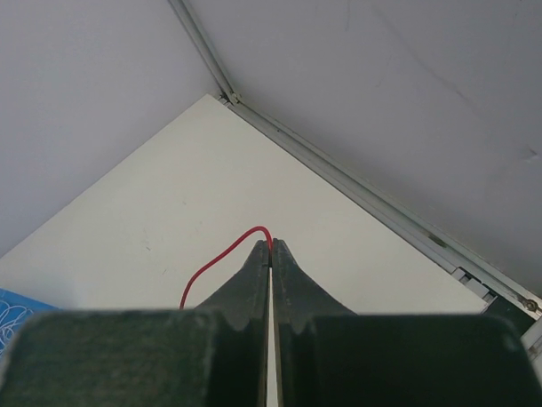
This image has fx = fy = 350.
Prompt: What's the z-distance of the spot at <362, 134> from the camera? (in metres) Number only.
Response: 0.461

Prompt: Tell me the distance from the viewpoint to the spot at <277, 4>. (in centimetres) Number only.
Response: 41.1

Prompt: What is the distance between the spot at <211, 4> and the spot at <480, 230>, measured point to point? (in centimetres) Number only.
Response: 52.2

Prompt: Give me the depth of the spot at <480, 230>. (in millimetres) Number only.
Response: 388

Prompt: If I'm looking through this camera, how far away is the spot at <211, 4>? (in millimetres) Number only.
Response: 570

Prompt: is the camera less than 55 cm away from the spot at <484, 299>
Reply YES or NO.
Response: YES

